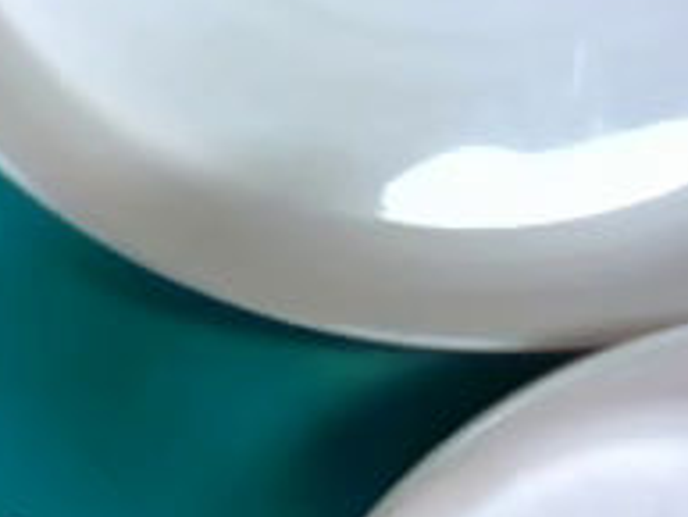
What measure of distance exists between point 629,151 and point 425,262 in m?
0.03

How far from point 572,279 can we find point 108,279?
64 mm

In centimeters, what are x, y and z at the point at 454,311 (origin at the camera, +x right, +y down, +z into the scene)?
(1.4, 0.8, 16.6)

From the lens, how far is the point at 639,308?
16.7 cm

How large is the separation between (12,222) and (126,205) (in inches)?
0.76

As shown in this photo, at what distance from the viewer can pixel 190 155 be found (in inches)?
6.51

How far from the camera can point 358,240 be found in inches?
6.60

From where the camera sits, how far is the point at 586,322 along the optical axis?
0.545ft

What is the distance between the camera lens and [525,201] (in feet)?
0.56

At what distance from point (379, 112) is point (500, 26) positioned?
1.9 centimetres

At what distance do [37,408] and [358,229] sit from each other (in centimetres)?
5.3

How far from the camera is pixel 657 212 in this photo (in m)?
0.17

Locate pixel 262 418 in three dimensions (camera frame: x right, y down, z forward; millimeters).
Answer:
(-12, 23, 169)

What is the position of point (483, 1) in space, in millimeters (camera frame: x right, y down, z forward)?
(17, -34, 170)

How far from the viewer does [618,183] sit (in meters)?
0.17

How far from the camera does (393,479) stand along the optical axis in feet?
0.56

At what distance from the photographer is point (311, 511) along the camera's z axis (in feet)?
0.55
